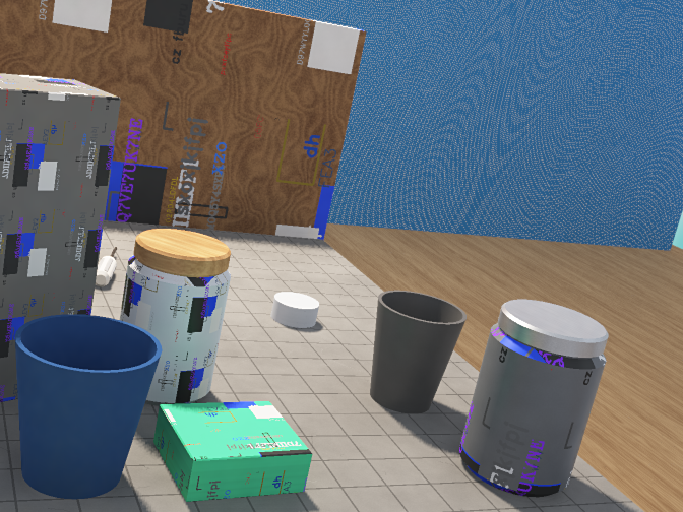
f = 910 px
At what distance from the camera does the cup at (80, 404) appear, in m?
0.50 m
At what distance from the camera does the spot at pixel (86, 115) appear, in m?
0.59 m
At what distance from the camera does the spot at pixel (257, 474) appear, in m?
0.57 m
